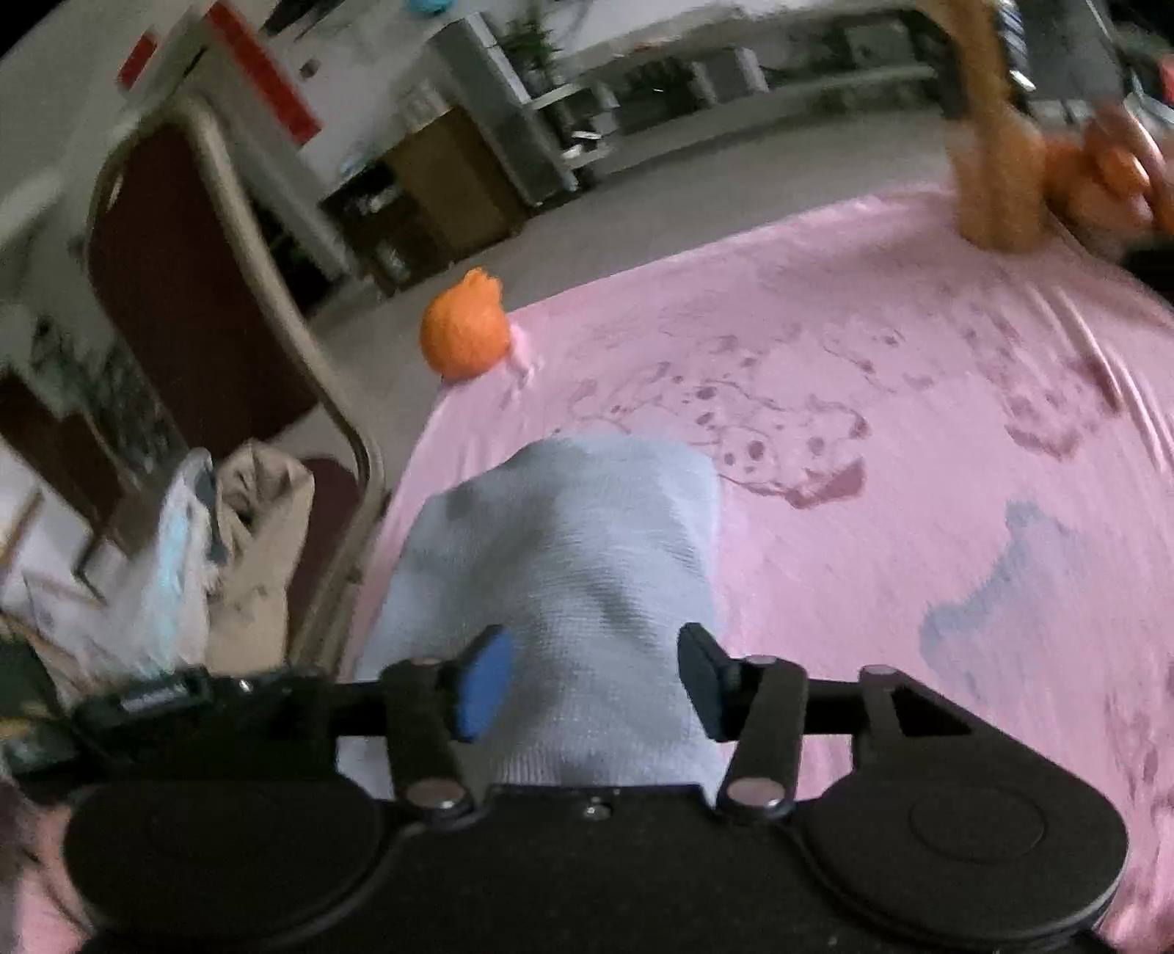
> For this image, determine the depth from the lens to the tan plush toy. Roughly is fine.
28 cm
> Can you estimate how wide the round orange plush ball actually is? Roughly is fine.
10 cm
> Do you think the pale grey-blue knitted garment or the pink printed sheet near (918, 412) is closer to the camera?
the pale grey-blue knitted garment
